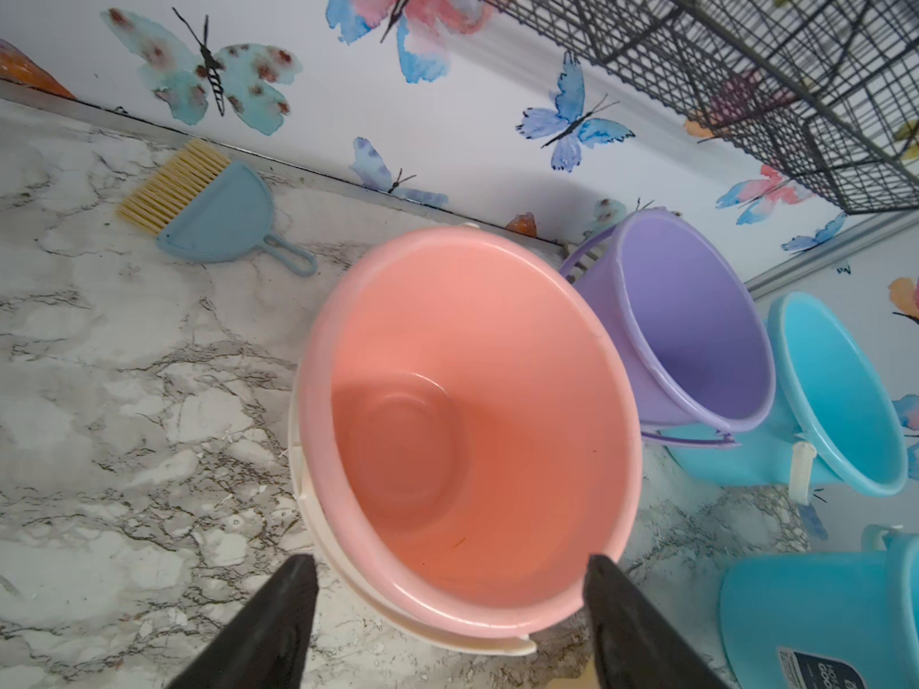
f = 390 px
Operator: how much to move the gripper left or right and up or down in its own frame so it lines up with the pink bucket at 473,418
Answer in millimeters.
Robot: Right by 30 millimeters, down by 145 millimeters.
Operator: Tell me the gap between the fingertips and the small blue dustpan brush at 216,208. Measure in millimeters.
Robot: Around 395 millimeters.
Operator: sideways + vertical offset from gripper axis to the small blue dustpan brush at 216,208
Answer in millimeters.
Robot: Left by 219 millimeters, up by 35 millimeters.
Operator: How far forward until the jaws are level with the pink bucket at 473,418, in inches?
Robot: Around 10.1 inches.
